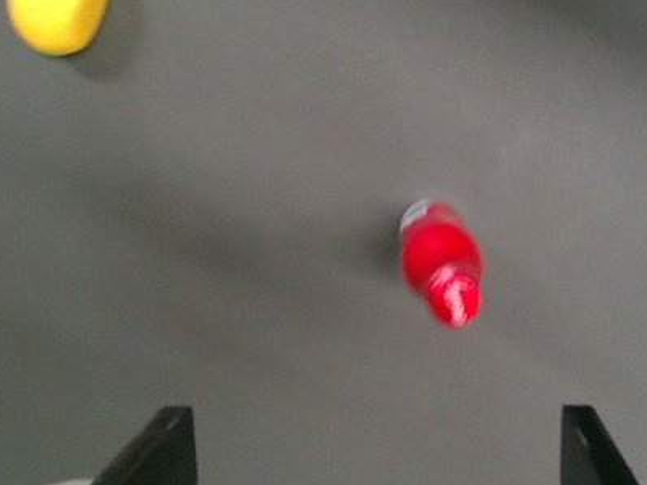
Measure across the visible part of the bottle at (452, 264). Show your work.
Physical size ≈ 4.7 cm
Endpoints: (401, 264), (481, 264)
Apparent size = 481 − 401 = 80 px
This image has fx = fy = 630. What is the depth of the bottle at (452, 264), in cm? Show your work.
Distance = focal length × physical size / apparent size = 630 × 4.7 / 80 = 37.0 cm
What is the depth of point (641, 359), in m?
0.508
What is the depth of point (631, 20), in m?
0.470
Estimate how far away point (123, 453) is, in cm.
12.0
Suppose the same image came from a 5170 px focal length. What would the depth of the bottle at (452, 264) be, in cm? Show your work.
Distance = focal length × physical size / apparent size = 5170 × 4.7 / 80 = 303.7 cm
